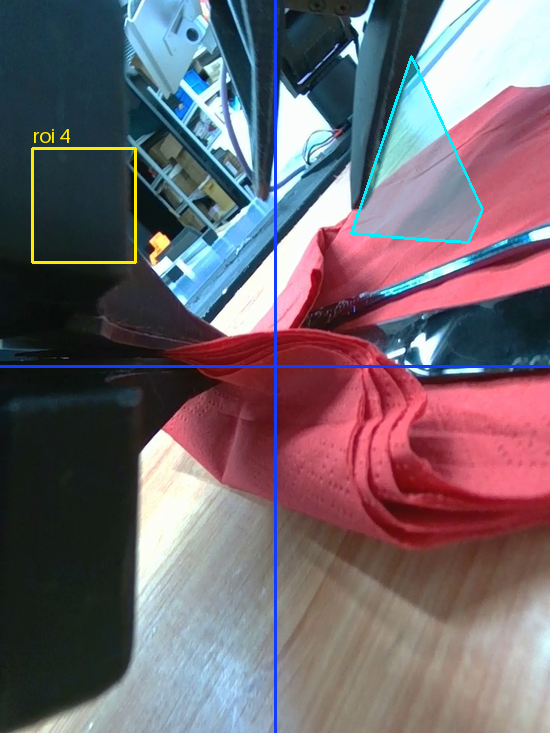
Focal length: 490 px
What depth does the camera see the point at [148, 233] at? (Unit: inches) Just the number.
167.8
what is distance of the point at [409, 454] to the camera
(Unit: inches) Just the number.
3.0
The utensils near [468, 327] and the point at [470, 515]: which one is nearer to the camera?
point at [470, 515]
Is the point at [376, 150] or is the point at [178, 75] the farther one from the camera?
point at [178, 75]
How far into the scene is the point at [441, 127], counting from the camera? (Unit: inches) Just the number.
10.3
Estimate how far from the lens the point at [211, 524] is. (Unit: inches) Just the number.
4.8
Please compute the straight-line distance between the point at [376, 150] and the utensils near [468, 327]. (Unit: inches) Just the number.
3.7
